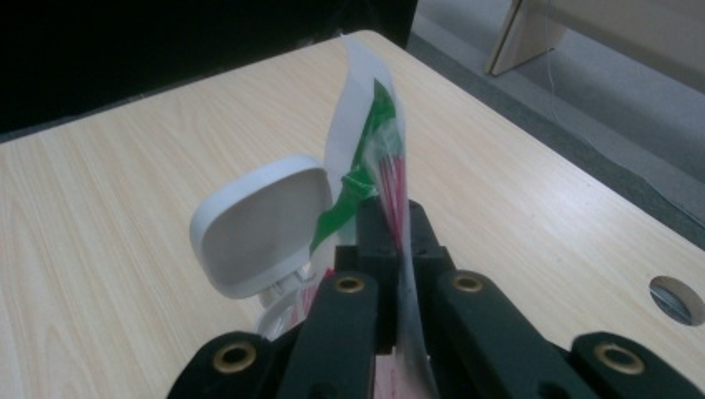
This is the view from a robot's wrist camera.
1. i need the depth for the spot at pixel (243, 286)
189 millimeters
2. i need the depth for the spot at pixel (519, 115)
1512 millimeters
3. i need the depth for the spot at pixel (133, 39)
580 millimeters
4. i need the depth for the spot at pixel (559, 82)
1692 millimeters
